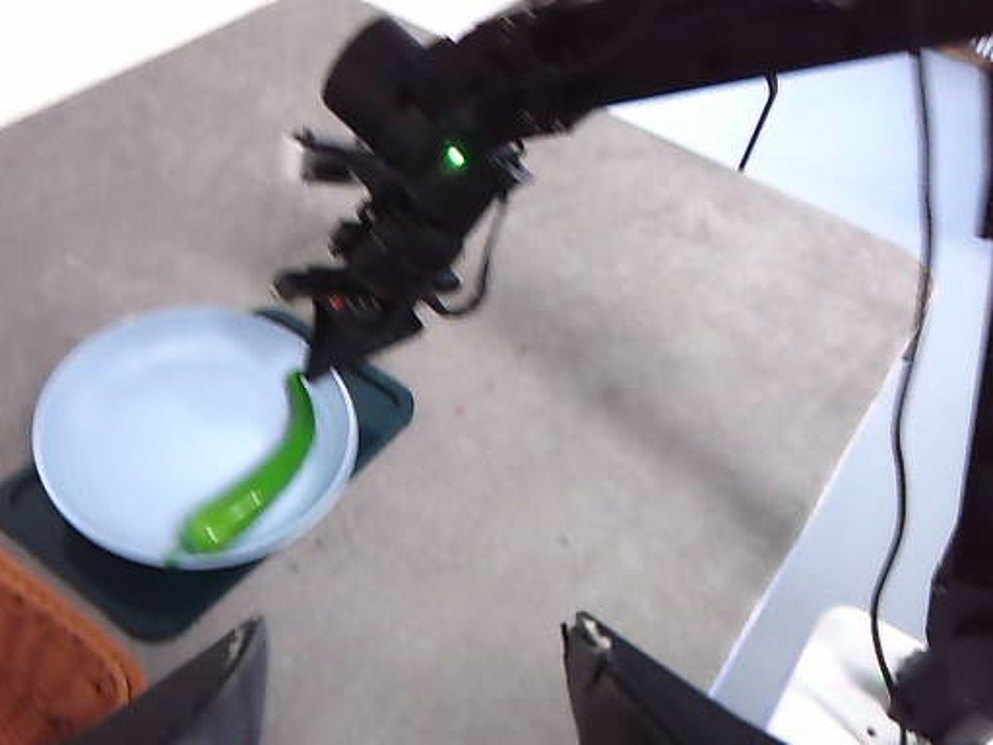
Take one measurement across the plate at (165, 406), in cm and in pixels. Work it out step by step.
Real size ≈ 21.1 cm
Edge pixels: (33, 437), (355, 437)
Size in the image = 355 - 33 = 322 px
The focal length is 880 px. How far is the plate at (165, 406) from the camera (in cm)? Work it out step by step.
Distance from the camera = focal length · real size / size in the image = 880 · 21.1 / 322 = 57.7 cm
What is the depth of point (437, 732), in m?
0.51
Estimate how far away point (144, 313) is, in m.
0.69
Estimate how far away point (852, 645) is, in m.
0.57
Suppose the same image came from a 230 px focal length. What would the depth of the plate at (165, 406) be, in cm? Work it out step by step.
Distance from the camera = focal length · real size / size in the image = 230 · 21.1 / 322 = 15.1 cm
